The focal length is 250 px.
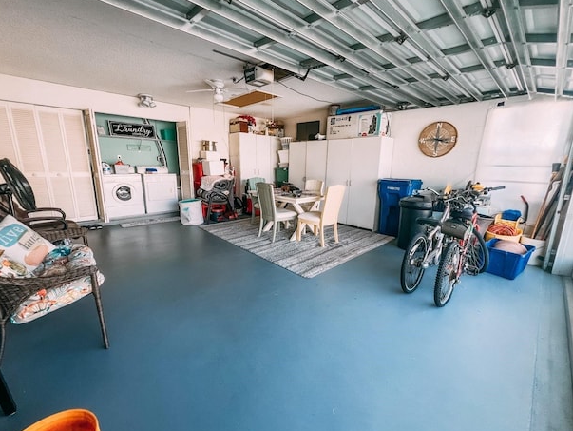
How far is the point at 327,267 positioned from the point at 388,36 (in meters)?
2.37

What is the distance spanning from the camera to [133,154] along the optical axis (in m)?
5.56

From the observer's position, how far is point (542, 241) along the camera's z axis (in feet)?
10.0

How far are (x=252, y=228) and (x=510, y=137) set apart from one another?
4289 mm

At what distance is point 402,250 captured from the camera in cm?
369

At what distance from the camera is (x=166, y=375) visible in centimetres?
149

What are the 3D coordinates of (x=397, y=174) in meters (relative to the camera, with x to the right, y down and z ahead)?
(2.12, -0.78, 4.69)

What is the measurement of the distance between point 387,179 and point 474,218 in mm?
1785

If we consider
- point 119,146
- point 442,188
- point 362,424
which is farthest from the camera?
point 119,146

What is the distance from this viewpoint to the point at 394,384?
57.2 inches

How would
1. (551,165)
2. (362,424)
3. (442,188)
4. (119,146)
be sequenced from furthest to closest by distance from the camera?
(119,146) → (442,188) → (551,165) → (362,424)

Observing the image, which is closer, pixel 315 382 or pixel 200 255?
pixel 315 382

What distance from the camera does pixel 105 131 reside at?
5126mm

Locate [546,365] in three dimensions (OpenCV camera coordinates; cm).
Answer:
(169, 98, 160)

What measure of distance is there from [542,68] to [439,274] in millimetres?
2482

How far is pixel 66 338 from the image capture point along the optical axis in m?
1.79

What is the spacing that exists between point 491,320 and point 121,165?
6425 mm

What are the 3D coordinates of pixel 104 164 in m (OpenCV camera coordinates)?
(-3.76, -1.06, 5.04)

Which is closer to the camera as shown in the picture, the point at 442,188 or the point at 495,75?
the point at 495,75

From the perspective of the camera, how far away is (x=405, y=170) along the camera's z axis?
4.58m

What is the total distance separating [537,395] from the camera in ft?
4.56

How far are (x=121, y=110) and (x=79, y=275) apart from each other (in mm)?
4586
